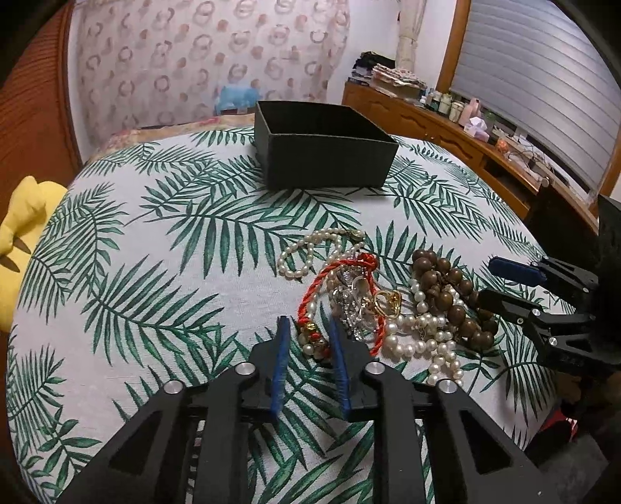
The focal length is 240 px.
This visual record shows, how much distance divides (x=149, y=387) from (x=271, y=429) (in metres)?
0.069

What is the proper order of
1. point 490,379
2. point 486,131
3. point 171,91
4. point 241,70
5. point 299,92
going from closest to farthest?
1. point 490,379
2. point 486,131
3. point 171,91
4. point 241,70
5. point 299,92

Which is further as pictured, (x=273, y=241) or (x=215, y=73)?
(x=215, y=73)

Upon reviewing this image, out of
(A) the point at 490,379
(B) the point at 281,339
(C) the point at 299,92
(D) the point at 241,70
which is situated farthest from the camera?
(C) the point at 299,92

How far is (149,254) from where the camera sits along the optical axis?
148 mm

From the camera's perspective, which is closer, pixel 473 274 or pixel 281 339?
pixel 281 339

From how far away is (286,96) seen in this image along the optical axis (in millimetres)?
1702

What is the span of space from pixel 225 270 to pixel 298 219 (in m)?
0.074

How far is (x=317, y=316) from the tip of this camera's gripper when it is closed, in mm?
11

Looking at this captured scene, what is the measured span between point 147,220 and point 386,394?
0.689 ft

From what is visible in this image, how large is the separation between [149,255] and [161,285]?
1.24 inches

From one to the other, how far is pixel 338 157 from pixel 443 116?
5.658 ft

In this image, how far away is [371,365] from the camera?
0.254 feet

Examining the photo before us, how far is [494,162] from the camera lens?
91.7 centimetres

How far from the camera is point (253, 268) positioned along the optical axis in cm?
15.6

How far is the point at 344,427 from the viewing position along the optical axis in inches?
3.97

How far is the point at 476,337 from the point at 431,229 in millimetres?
122

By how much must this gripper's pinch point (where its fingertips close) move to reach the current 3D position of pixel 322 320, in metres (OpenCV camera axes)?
(0.007, -0.001, 0.009)

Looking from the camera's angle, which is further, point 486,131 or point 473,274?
point 486,131

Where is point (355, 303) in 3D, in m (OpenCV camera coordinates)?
(0.025, 0.023, 0.133)

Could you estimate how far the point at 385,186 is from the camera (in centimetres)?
25.2

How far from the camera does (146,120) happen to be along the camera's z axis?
135.9cm

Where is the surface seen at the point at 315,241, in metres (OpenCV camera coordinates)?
(0.004, -0.017, 0.178)

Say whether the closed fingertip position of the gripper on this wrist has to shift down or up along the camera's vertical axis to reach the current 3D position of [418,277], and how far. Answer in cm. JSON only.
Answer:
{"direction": "up", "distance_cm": 2.5}

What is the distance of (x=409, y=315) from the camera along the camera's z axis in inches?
5.66

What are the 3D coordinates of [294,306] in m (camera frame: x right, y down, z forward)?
(-0.009, 0.026, 0.143)

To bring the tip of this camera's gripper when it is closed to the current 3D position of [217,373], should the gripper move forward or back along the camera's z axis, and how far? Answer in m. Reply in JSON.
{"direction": "back", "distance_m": 0.021}
